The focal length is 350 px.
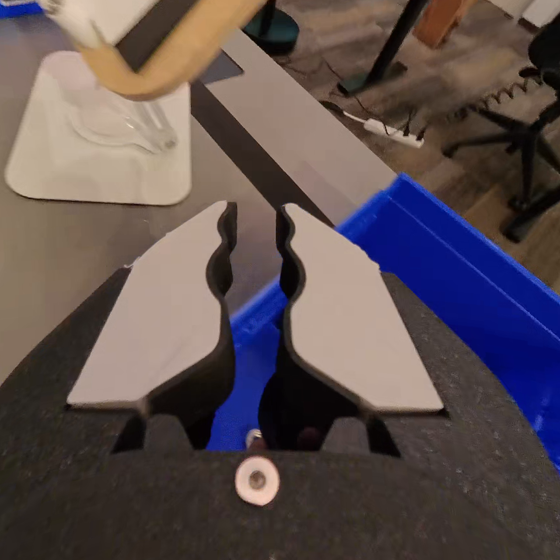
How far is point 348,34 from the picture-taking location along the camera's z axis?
2037 mm

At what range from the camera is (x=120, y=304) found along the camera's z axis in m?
0.080

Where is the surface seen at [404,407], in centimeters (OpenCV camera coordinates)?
(2.2, 2.2, 6.8)

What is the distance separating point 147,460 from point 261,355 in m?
0.256

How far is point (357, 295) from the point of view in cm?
8.9

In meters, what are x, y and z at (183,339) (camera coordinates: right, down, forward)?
(-0.020, 0.012, 0.075)

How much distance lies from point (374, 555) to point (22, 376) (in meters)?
0.064

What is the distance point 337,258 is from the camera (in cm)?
9.9

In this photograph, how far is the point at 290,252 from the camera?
100 millimetres

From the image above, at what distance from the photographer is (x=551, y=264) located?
1608 mm

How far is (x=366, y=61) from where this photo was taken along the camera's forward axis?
6.394 feet

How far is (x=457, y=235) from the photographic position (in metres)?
0.306

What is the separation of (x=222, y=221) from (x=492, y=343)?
32.3 centimetres

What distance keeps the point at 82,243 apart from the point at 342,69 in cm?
198.5

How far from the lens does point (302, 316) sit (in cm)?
8.2

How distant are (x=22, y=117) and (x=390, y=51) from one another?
1872 mm

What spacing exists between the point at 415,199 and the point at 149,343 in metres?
0.289

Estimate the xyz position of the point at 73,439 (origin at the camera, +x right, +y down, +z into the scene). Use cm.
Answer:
(-3.4, 2.5, 5.8)
